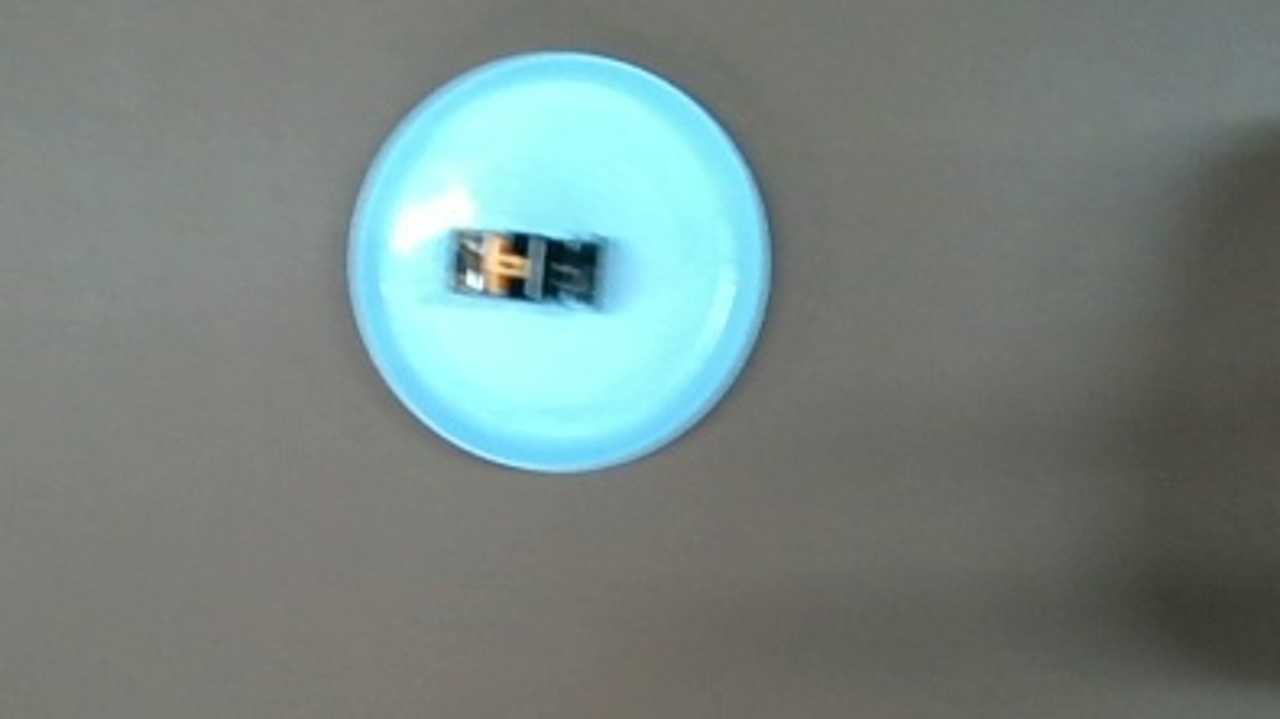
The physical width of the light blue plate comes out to 0.19 meters.
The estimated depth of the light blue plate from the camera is 0.56 meters.
